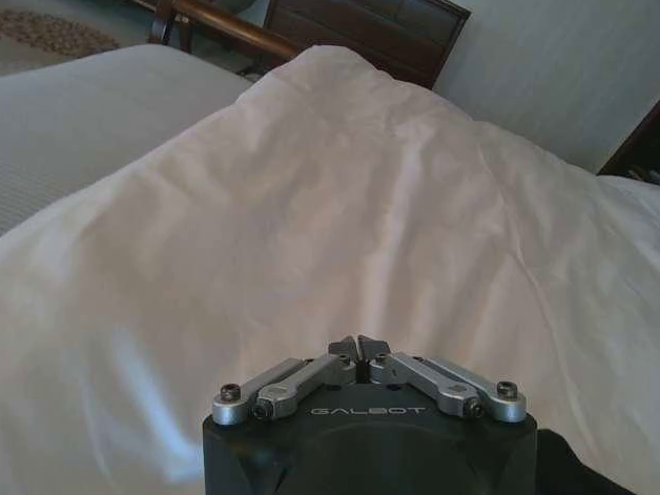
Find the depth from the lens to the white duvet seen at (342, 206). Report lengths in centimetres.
49.6 centimetres
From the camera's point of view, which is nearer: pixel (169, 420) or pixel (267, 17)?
pixel (169, 420)
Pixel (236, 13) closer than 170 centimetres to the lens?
no
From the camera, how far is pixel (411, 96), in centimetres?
110.6 centimetres
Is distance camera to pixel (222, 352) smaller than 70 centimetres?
yes
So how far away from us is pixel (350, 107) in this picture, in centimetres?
88.5 centimetres
